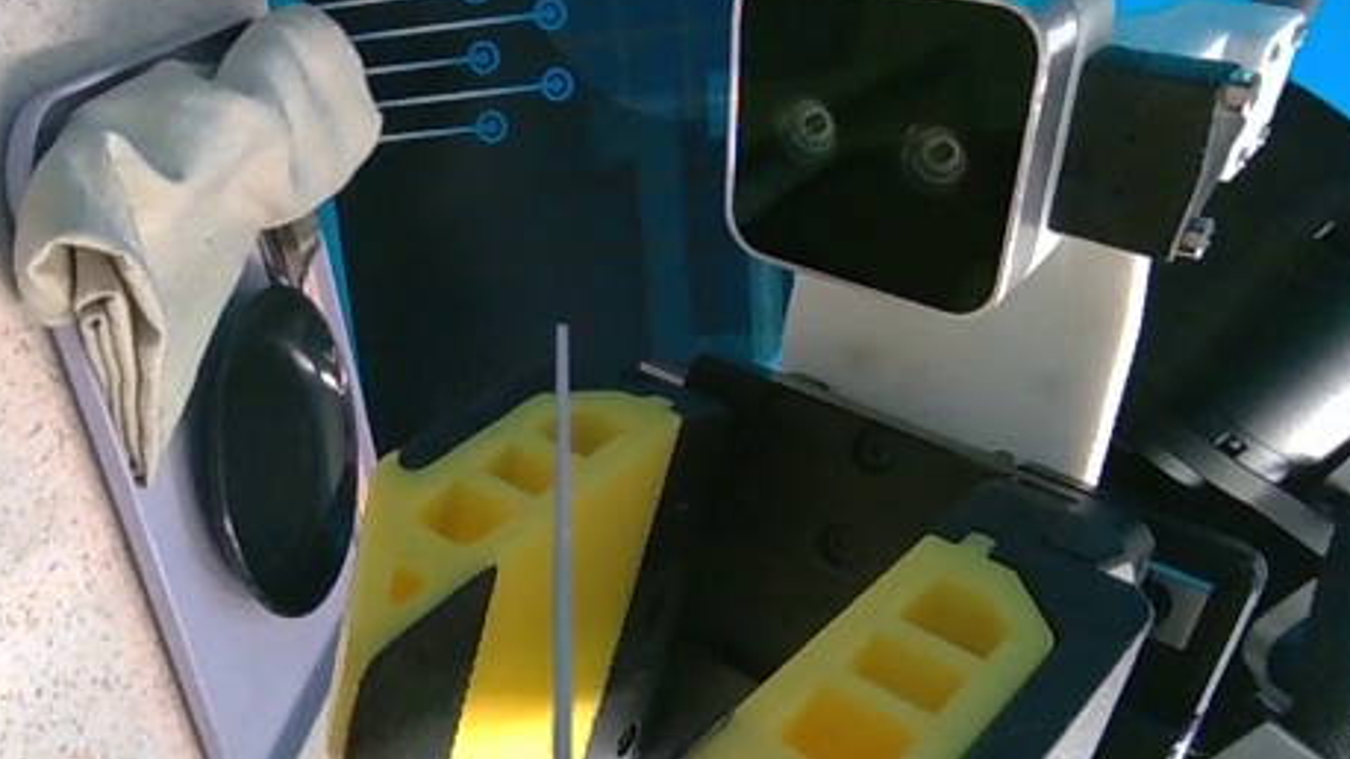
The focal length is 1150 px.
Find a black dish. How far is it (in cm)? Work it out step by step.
Pixel: (269, 410)
Opposite edges: (264, 290), (286, 615)
Size in pixels = √((286 - 264)² + (615 - 290)²) = 326 px
Real size ≈ 14.4 cm
Distance = focal length · real size / size in pixels = 1150 · 14.4 / 326 = 50.8 cm
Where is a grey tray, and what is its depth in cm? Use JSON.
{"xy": [248, 666], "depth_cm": 50.2}
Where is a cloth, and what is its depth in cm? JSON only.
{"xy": [177, 166], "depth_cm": 39.1}
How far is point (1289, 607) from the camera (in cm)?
21.9
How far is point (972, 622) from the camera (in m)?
0.129
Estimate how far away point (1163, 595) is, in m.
0.153
